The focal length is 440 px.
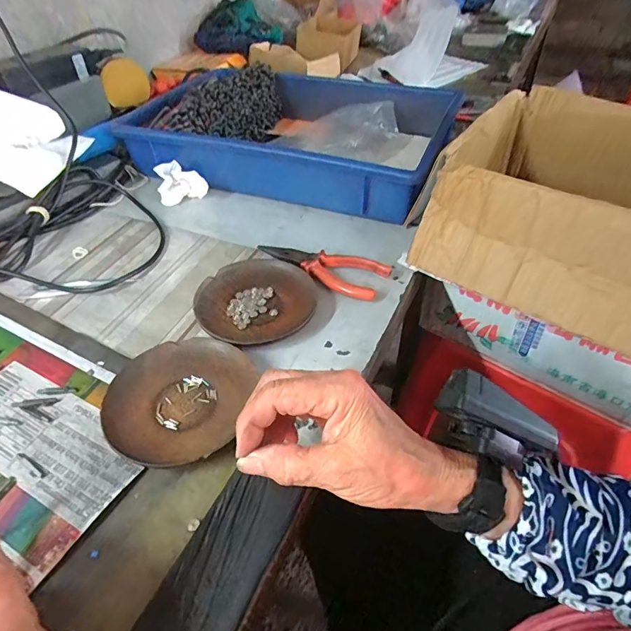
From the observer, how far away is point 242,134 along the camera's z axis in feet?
2.170

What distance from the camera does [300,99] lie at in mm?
759

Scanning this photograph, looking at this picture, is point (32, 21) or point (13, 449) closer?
point (13, 449)

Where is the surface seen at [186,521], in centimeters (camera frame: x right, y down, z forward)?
(-8.4, 13.3, 28.2)

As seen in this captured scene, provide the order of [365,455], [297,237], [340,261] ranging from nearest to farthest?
[365,455]
[340,261]
[297,237]

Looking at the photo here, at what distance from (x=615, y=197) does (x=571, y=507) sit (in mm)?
465

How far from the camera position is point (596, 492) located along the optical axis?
0.281 meters

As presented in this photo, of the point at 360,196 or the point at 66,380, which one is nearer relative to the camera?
the point at 66,380

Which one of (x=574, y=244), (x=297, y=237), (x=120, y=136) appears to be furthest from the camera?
(x=120, y=136)

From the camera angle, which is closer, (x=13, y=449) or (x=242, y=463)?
(x=242, y=463)

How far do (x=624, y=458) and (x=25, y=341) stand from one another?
3.504 feet

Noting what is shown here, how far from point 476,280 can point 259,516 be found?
29.0 centimetres

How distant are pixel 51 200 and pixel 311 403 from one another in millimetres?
468

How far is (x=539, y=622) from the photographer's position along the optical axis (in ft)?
1.062

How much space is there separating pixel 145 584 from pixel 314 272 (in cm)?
29.6

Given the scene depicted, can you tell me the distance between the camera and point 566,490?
278mm

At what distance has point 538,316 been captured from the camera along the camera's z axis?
1.296ft

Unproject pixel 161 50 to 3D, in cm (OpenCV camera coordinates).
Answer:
(-29.9, -51.5, 84.6)

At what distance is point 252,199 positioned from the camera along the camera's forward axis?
0.580 m

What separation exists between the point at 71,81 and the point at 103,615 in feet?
2.207

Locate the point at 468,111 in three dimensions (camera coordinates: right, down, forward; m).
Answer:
(0.273, -0.366, 0.779)

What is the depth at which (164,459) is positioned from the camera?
0.298 meters

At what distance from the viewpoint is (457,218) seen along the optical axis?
1.387 ft
